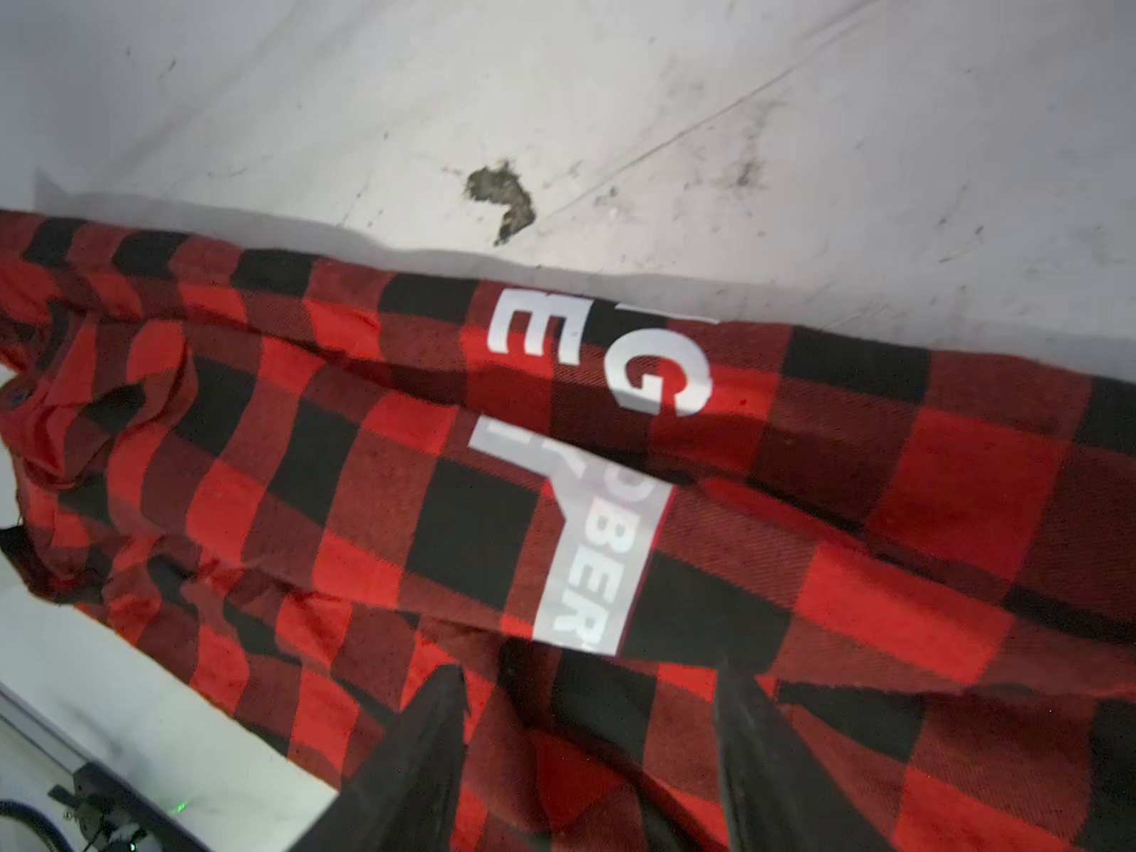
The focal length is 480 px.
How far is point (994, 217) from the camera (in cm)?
13.0
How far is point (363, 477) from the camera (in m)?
0.175
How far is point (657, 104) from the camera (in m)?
0.157
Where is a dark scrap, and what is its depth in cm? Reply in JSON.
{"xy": [500, 196], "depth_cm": 18.2}
